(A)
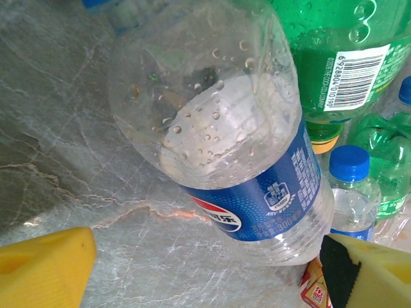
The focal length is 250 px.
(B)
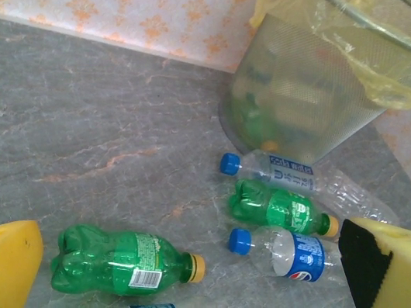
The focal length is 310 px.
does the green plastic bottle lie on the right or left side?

Left

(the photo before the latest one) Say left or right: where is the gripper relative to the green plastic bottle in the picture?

Left

